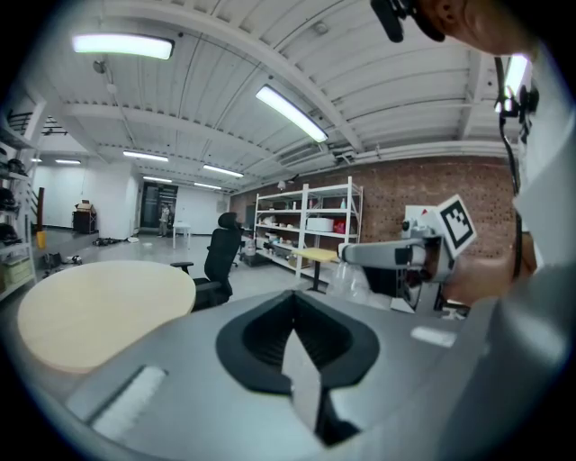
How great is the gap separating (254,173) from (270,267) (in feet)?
10.782

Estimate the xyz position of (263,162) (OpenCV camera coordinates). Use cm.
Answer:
(-72.2, -176.6, 355.2)

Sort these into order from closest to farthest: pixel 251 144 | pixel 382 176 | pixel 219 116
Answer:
pixel 219 116 < pixel 382 176 < pixel 251 144

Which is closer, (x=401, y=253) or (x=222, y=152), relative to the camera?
(x=401, y=253)

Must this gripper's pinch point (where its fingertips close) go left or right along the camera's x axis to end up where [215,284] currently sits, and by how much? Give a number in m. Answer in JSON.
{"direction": "left", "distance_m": 0.534}

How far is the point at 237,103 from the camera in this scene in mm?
1489

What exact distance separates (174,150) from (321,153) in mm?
3684

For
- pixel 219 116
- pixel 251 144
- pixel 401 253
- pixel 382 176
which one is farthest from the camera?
pixel 251 144

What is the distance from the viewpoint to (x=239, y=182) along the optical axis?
5357 millimetres

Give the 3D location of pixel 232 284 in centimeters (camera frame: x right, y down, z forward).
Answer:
(-93.9, 99.6, 204.7)

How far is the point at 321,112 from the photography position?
1.604 meters

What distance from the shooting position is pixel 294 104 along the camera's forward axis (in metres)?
1.191

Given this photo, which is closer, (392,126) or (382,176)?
(392,126)

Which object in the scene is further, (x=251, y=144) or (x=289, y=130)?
(x=251, y=144)

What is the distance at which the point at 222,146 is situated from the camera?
2.686 m

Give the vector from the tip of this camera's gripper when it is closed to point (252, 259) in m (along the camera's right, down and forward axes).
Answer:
(-0.881, 0.770, 2.997)

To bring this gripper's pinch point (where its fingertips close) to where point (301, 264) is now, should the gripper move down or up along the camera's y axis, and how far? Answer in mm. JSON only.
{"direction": "down", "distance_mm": 723}

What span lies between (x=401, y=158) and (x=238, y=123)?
9.578 feet

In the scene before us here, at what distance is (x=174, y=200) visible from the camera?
188.57 inches

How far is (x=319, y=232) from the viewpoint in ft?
7.555

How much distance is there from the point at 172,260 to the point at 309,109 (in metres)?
4.017

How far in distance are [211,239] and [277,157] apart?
8.485 ft

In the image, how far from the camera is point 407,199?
1791mm

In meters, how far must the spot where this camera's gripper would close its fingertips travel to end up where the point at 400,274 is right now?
0.175

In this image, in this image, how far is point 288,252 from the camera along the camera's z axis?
3.448m

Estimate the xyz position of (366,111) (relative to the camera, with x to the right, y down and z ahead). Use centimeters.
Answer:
(108.9, -160.2, 139.5)

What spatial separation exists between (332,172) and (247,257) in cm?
283.0
